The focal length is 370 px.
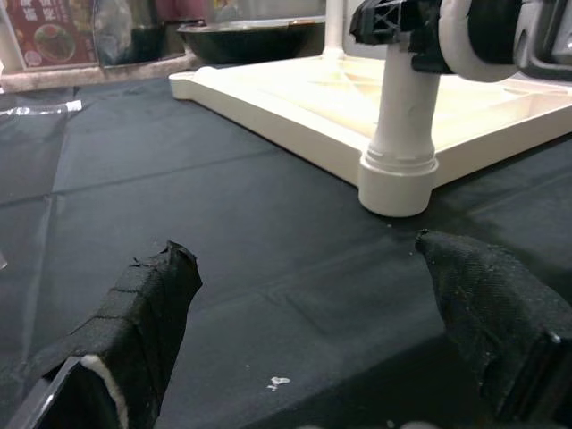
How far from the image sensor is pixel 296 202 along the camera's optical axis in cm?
27.4

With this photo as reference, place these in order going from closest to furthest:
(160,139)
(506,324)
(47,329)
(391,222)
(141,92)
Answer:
(506,324) < (47,329) < (391,222) < (160,139) < (141,92)

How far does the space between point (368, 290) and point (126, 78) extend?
1055 mm

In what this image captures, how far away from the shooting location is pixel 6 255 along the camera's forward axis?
224mm

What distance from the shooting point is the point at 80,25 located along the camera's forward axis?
37.17 inches

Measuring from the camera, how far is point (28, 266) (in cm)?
21.3

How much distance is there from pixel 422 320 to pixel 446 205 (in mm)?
120

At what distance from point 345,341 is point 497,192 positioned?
0.638ft

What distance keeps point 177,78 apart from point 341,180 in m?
0.40

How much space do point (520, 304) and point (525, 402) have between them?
0.02 m

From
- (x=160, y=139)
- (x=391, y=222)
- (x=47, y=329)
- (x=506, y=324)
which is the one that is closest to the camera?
(x=506, y=324)

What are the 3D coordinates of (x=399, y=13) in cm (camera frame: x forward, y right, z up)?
(19.5, 6.0, 10.7)

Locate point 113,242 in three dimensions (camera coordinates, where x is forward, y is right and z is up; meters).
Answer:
(0.234, -0.115, -0.020)

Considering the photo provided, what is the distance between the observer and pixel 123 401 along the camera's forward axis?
0.213 ft

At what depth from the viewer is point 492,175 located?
307mm

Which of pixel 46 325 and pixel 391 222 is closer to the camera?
pixel 46 325

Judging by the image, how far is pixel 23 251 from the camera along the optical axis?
22.7 cm

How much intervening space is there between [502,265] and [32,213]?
308 mm

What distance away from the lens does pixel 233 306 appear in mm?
182

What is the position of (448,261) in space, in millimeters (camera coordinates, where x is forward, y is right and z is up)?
(91, 40, -12)

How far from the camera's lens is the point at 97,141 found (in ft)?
1.35

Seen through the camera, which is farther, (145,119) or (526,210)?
(145,119)

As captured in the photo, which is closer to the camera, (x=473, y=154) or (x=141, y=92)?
(x=473, y=154)
